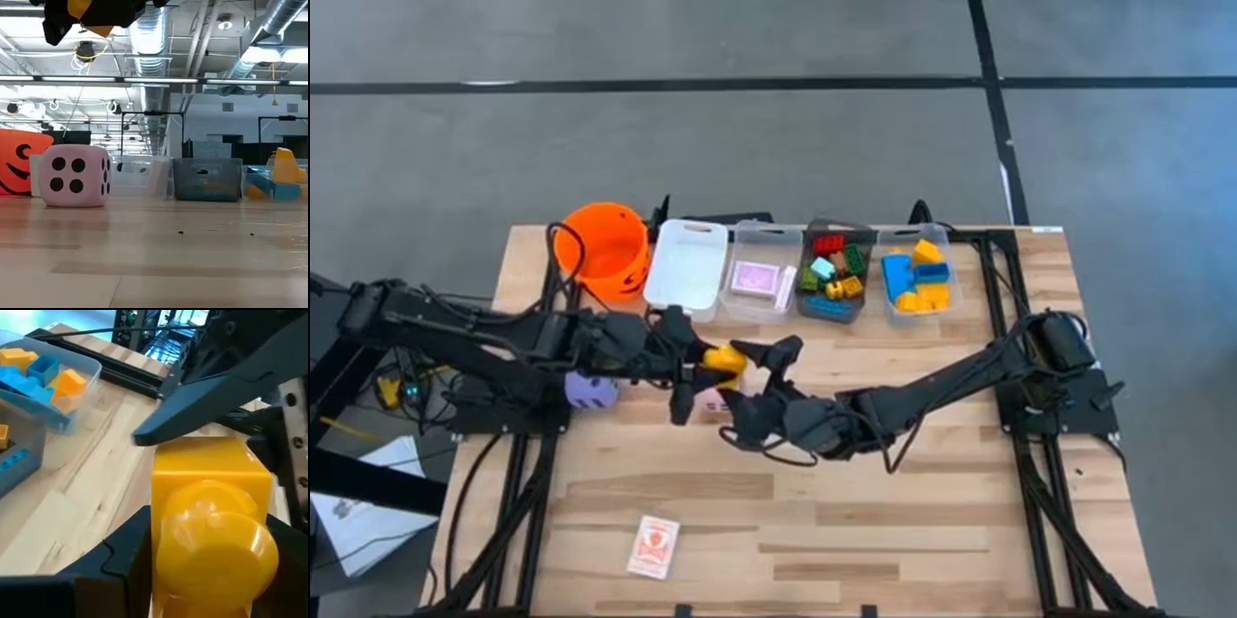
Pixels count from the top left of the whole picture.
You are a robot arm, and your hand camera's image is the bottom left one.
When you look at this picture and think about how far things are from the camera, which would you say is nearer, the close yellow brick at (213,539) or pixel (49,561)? The close yellow brick at (213,539), it seems.
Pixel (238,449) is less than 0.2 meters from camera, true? yep
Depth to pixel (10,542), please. About 0.351 meters from the camera.
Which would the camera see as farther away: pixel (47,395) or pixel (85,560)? That would be pixel (47,395).
